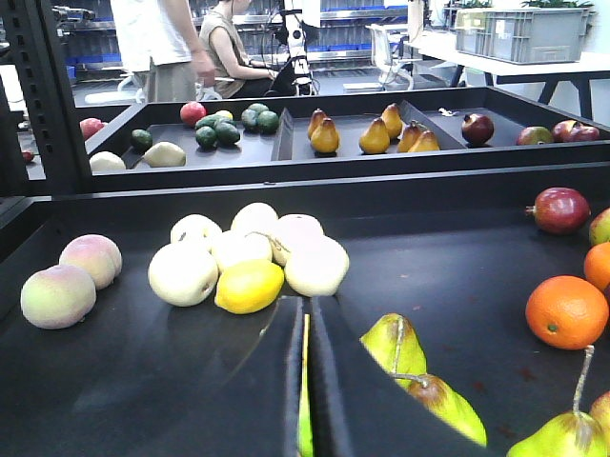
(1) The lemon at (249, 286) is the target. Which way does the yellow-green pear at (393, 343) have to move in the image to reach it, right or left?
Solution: Left.
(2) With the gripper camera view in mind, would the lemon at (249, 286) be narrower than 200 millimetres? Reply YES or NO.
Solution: YES.
